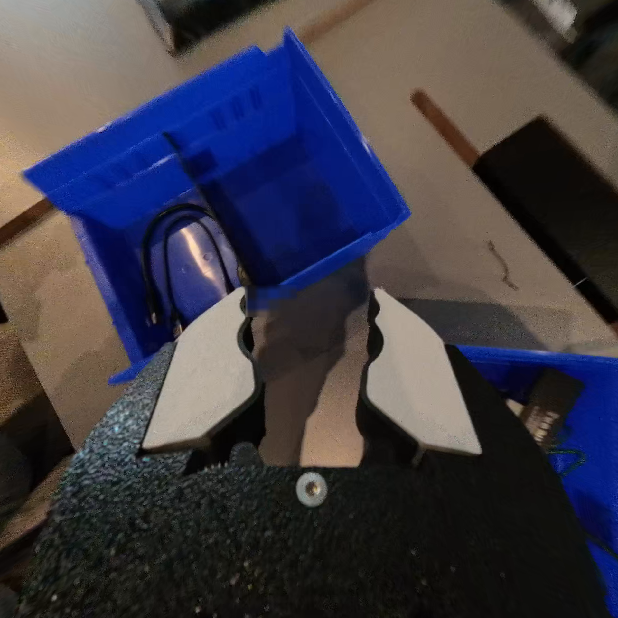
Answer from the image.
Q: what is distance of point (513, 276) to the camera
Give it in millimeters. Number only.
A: 297
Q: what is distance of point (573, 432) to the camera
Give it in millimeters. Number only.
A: 254
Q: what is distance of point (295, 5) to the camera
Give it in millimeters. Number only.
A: 349
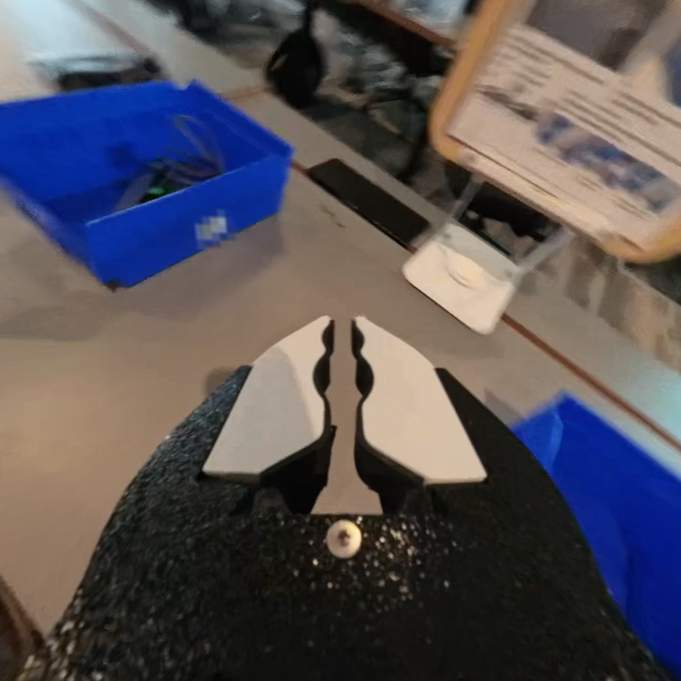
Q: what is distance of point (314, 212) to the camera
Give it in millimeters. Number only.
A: 502
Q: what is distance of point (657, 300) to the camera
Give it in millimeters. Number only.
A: 2007
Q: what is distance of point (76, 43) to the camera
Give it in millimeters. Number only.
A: 577
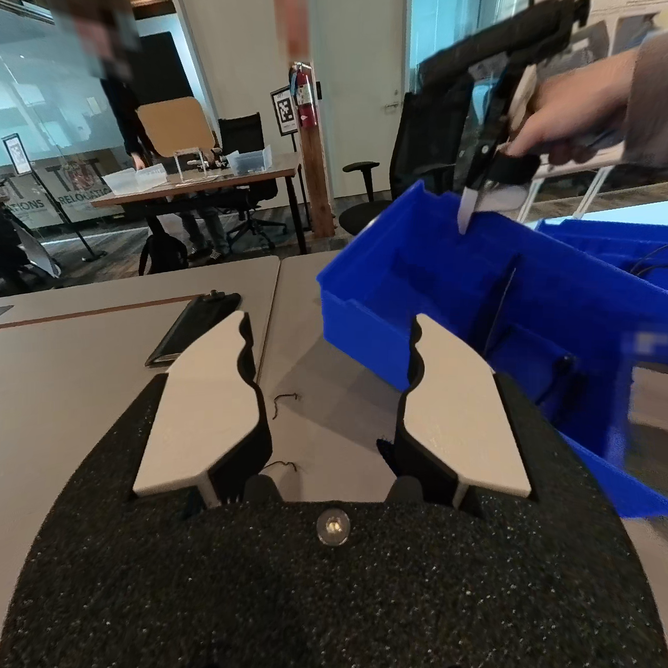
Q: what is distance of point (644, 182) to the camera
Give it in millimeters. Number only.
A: 2780
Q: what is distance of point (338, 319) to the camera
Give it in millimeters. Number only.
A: 262
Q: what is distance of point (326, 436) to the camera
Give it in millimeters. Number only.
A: 335
